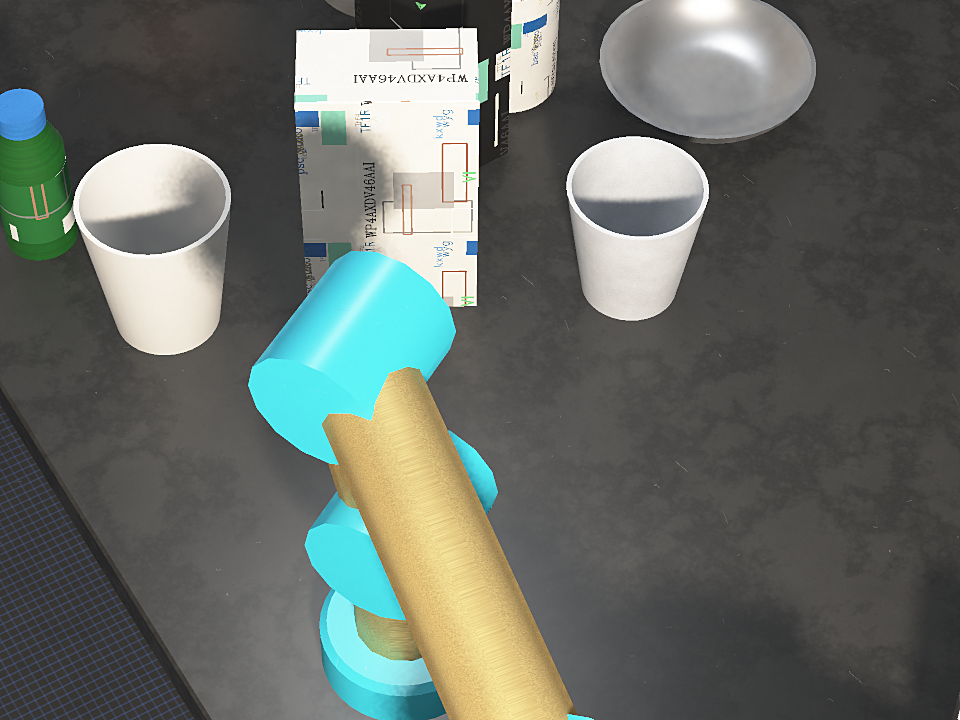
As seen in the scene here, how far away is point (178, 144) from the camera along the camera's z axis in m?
1.557

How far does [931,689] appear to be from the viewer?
130.5 centimetres

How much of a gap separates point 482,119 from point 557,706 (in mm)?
558

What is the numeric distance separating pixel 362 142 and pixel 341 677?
0.302 m

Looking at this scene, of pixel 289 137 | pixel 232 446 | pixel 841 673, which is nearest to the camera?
pixel 841 673

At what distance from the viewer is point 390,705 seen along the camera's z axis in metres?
1.270

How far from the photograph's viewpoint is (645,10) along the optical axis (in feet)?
5.261

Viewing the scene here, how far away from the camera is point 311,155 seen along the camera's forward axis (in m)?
1.367

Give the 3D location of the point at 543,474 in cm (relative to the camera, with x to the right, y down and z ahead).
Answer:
(3.6, 6.6, 139.3)

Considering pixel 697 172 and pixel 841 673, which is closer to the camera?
pixel 841 673

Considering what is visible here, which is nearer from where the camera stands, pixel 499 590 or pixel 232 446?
pixel 499 590

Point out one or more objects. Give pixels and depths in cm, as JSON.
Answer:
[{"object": "bowl", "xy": [707, 67], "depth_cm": 160.1}, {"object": "bottle", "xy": [33, 180], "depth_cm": 143.9}]

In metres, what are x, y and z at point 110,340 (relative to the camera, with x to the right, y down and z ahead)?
(-0.221, -0.012, 1.453)

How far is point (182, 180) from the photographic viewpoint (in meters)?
1.428

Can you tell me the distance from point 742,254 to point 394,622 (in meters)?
0.387

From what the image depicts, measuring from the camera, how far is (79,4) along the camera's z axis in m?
1.639

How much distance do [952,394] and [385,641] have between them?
392mm

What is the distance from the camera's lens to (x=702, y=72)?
1.598 meters
